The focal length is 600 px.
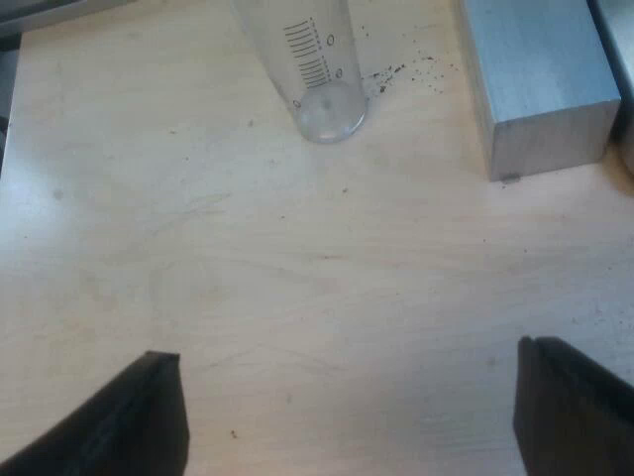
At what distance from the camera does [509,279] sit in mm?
275

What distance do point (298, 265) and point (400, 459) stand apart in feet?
0.339

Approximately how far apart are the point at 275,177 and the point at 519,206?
0.126m

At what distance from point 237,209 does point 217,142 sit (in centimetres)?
4.6

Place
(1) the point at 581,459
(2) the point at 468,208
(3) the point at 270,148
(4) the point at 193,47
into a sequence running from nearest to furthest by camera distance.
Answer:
1. (1) the point at 581,459
2. (2) the point at 468,208
3. (3) the point at 270,148
4. (4) the point at 193,47

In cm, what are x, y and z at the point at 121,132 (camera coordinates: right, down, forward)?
(-12.1, -7.1, 35.8)

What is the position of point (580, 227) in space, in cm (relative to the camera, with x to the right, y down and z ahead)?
(11.7, -1.2, 27.7)

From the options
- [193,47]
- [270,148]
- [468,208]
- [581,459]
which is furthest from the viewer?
[193,47]

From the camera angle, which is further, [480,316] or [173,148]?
[173,148]

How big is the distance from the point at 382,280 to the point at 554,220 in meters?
0.084

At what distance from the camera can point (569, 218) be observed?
280 millimetres

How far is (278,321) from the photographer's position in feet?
0.959

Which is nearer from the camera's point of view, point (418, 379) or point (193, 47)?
point (418, 379)

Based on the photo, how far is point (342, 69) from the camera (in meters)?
0.276

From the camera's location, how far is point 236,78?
1.163 ft

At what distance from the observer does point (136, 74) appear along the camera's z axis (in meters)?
0.373

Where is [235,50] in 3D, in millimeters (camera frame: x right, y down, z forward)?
(-54, -122, 363)

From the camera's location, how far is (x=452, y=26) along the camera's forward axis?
0.336 m

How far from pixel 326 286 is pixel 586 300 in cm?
11.7

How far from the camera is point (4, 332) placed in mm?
324

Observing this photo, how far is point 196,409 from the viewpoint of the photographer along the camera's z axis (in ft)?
0.936

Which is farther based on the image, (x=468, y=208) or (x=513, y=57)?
(x=468, y=208)

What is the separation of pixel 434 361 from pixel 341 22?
0.152 m
